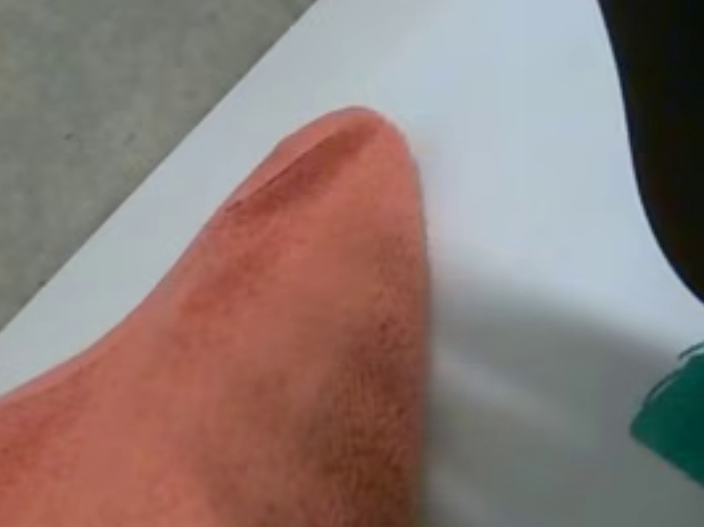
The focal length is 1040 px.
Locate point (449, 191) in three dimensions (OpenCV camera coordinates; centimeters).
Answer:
(2.8, -2.2, 32.2)

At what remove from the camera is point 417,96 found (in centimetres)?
38.9

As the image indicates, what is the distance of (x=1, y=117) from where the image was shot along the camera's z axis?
1.825 ft

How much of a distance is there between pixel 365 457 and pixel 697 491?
70mm

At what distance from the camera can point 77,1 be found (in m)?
0.560

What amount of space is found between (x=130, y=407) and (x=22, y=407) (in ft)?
0.211

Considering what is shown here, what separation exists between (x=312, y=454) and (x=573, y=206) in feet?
0.301

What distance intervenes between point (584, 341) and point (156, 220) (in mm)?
320

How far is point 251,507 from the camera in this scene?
24.2cm

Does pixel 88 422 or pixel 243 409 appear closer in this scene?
pixel 243 409

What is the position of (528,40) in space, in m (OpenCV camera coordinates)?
(0.058, -0.075, 0.355)

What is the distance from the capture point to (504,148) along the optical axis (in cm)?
31.6

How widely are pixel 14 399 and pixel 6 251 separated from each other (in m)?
0.220

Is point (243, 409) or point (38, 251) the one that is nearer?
point (243, 409)

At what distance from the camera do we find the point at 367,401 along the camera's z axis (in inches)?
9.80

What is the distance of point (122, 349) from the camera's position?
358mm

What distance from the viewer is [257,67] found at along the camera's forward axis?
23.72 inches

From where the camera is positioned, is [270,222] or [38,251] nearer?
[270,222]

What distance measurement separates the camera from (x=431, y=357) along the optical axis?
266mm

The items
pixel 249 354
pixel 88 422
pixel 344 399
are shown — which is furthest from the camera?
pixel 88 422

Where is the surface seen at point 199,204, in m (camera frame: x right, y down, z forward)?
(-0.073, -0.028, 0.488)

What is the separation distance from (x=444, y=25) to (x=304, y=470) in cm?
23.4

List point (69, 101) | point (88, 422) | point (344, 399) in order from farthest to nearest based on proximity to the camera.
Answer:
point (69, 101) > point (88, 422) > point (344, 399)
